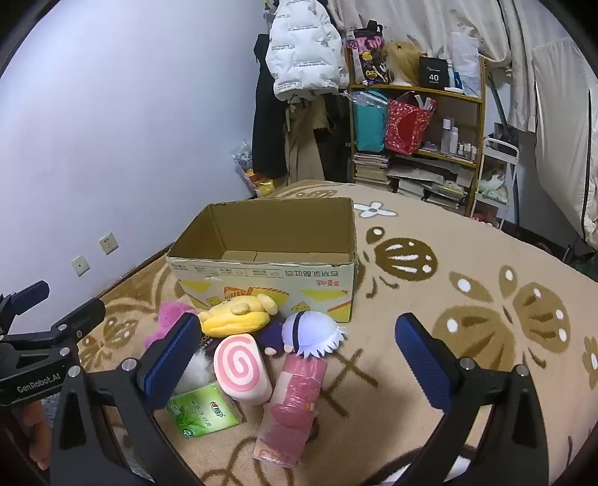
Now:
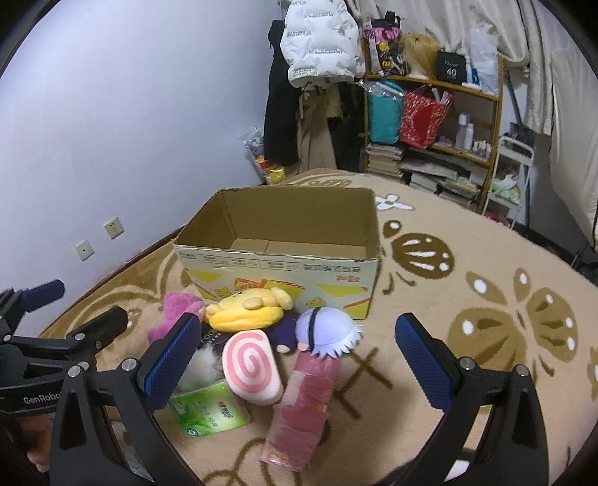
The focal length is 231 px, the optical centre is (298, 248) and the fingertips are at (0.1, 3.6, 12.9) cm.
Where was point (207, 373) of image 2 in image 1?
[201, 375]
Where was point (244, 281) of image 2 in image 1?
[233, 289]
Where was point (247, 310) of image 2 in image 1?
[235, 315]
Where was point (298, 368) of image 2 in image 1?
[285, 369]
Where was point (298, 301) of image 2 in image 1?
[284, 307]
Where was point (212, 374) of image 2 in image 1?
[205, 376]
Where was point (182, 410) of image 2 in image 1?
[177, 411]
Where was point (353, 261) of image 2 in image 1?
[331, 265]
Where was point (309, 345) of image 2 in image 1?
[294, 347]
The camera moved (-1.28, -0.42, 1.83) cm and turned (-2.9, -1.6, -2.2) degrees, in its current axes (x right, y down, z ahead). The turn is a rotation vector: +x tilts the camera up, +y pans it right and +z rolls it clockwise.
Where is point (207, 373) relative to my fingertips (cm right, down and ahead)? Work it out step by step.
Same point in image 1: (201, 375)
Lens distortion: too large to triangulate
Depth by eye ≈ 20.8 cm
Right of the camera ≈ -9.7 cm
Down from the camera ≈ 13.4 cm
Offset = (right, down, depth) − fingertips = (-9.7, 13.4, 20.8) − (0.1, 3.6, 12.9) = (-9.8, 9.8, 7.9) cm
Between the fingers? no
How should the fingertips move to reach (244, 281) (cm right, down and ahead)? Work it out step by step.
Same point in image 1: (233, 289)
Lens distortion: small
With the camera's turn undone = (233, 289) rotated by (2.9, 1.6, 2.2) degrees = (239, 274)
Disparity in y = 274 − 281 = -7 px, too small to triangulate
Depth by eye ≈ 26.8 cm
Right of the camera ≈ -6.4 cm
Down from the camera ≈ 3.9 cm
Offset = (right, down, depth) − fingertips = (-6.4, 3.9, 26.8) − (0.1, 3.6, 12.9) = (-6.5, 0.3, 13.9) cm
Between the fingers? no
